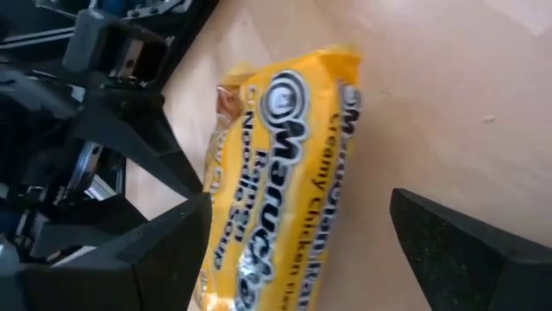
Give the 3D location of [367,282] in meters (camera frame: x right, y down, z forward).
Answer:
(0.034, 0.046, 0.102)

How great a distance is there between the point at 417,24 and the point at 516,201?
7.0 cm

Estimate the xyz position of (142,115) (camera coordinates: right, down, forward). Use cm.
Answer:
(-7.8, -2.5, 16.8)

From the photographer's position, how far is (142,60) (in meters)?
0.179

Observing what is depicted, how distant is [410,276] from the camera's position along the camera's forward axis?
0.093 metres

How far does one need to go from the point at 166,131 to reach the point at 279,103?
9.3cm

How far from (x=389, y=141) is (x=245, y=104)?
0.203 feet

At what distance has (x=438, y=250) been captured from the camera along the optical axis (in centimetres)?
8.1

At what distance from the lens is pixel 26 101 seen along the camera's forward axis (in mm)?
153

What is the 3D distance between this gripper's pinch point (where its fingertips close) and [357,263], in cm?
3.1

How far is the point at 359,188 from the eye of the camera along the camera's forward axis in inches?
4.41

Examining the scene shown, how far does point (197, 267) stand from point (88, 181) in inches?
5.50

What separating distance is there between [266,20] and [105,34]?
0.094 m

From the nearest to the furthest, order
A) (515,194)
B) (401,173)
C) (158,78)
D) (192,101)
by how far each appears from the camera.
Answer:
(515,194)
(401,173)
(192,101)
(158,78)

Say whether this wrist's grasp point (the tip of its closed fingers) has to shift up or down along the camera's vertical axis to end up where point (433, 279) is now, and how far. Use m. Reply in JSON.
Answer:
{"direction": "down", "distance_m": 0.018}

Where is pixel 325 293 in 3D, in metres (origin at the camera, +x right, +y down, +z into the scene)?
(0.021, 0.056, 0.116)

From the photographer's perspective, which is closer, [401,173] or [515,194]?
[515,194]

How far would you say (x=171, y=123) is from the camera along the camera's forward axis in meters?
0.272

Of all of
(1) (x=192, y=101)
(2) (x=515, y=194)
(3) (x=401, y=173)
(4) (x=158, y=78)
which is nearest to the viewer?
(2) (x=515, y=194)

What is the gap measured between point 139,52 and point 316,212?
0.490 feet

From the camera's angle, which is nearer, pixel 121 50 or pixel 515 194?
pixel 515 194

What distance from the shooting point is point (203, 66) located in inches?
9.43

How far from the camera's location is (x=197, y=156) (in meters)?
0.219

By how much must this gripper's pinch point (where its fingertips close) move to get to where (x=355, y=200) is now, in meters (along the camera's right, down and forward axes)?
(0.022, -0.001, 0.004)

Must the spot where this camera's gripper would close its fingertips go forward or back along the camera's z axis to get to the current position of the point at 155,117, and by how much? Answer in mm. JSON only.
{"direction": "forward", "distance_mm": 66}

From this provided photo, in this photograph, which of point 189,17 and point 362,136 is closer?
point 362,136

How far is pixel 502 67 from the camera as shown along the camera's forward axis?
8.4cm
